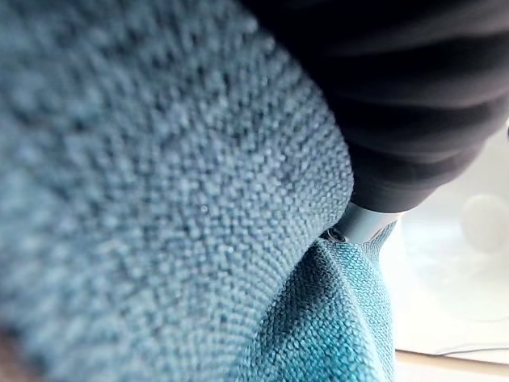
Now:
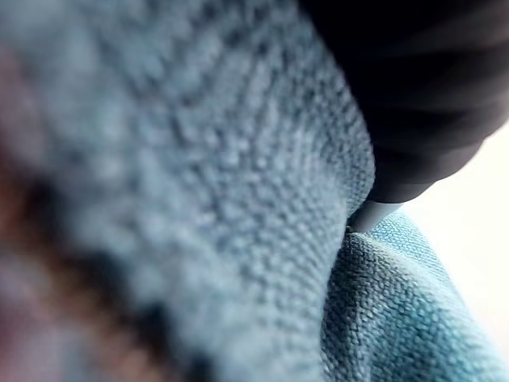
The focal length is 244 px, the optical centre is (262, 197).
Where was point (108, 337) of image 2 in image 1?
out of view
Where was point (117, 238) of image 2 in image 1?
out of view
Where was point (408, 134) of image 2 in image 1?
on the gripper
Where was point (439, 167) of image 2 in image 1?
on the gripper
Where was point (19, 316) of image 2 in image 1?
out of view
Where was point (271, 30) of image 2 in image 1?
out of view
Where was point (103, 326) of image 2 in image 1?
out of view
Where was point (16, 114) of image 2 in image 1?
out of view
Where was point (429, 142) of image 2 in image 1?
on the gripper
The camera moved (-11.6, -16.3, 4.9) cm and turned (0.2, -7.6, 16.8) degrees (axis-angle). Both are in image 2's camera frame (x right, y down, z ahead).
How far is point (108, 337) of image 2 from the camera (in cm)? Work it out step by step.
Match in image 1: out of view, so can't triangulate
Depth ≈ 4.7 cm
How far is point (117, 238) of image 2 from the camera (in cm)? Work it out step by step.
Match in image 1: out of view, so can't triangulate
Depth ≈ 4.8 cm
